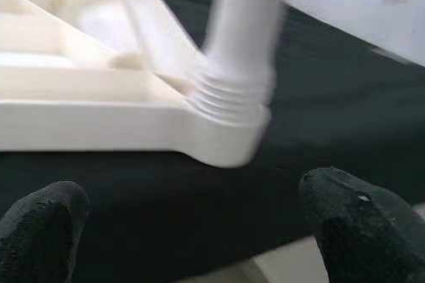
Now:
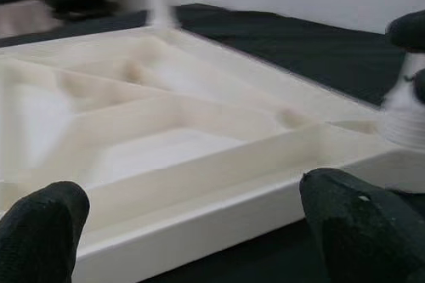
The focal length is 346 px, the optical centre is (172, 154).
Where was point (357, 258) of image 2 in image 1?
on the gripper
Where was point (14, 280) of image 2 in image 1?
on the gripper
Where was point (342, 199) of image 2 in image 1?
on the gripper
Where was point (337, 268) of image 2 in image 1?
on the gripper
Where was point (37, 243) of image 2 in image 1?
on the gripper
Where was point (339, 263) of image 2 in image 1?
on the gripper
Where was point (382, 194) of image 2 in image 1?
on the gripper
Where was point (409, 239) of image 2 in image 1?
on the gripper
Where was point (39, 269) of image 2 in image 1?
on the gripper
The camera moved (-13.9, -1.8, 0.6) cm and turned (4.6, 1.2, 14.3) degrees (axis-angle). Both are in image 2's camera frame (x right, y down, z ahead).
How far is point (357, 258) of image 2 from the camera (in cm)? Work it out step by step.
Match in image 1: it moves with the camera, so can't triangulate
Depth by eye ≈ 7.3 cm
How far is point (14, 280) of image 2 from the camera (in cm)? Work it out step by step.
Match in image 1: it moves with the camera, so can't triangulate
Depth by eye ≈ 6.1 cm
